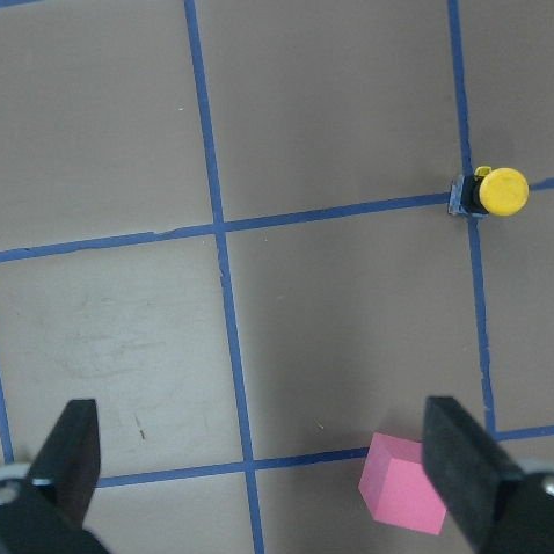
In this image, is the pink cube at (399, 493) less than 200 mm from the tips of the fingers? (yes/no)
no
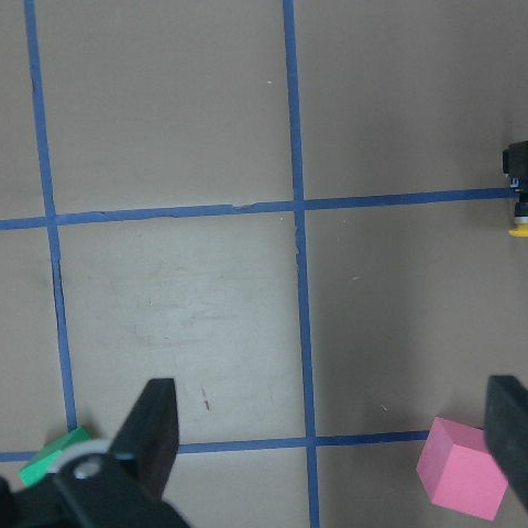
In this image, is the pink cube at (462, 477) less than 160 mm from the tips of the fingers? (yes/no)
no
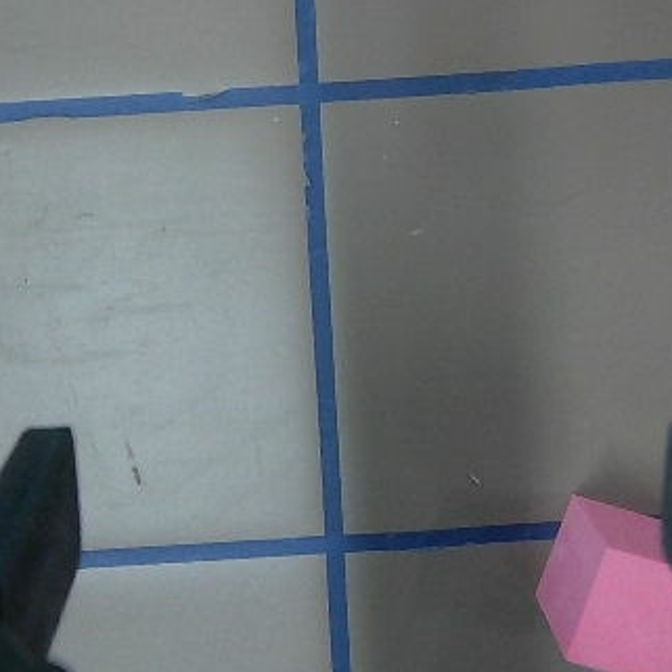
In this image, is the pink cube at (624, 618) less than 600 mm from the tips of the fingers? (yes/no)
yes
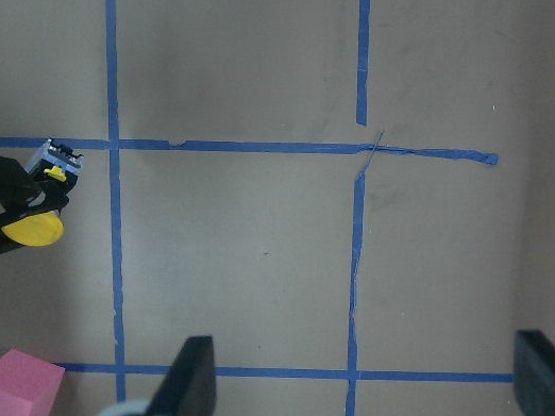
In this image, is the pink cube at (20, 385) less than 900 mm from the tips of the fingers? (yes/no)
yes
